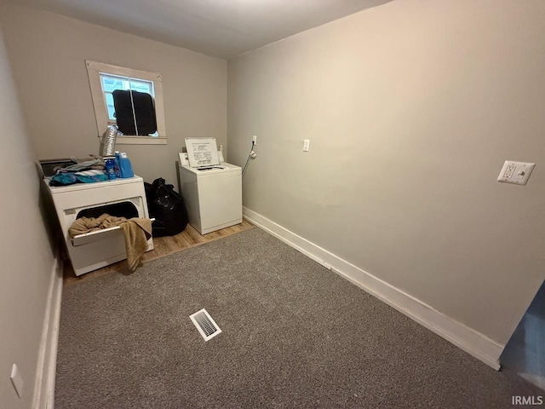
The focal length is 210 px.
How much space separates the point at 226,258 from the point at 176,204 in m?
0.95

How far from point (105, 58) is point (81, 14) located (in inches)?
13.9

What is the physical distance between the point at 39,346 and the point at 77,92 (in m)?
2.19

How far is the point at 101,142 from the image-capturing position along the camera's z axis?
2.30 metres

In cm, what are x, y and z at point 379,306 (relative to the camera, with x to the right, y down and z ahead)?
(86, 82, 170)

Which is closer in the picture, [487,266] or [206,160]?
[487,266]

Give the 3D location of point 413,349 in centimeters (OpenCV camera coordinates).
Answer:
(92, 95, 138)

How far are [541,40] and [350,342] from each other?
73.6 inches

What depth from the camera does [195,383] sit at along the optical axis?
1.13m

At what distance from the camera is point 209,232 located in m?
2.67

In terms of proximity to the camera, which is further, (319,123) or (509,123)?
(319,123)

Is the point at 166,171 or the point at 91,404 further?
the point at 166,171

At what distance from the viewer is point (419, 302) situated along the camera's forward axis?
61.9 inches

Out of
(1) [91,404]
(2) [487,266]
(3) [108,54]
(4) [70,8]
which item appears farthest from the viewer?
(3) [108,54]

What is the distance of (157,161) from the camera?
2721 millimetres

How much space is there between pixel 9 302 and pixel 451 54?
2.46m

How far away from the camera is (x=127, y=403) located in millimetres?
1027

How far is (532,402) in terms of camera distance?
113 centimetres

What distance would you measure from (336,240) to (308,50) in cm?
176

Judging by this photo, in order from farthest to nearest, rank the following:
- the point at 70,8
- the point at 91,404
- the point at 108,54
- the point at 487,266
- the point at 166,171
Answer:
the point at 166,171, the point at 108,54, the point at 70,8, the point at 487,266, the point at 91,404

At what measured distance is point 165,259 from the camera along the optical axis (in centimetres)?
210

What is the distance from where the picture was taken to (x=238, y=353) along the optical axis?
1.29 m

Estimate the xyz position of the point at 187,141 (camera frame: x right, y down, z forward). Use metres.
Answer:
(-1.06, -0.78, 2.64)
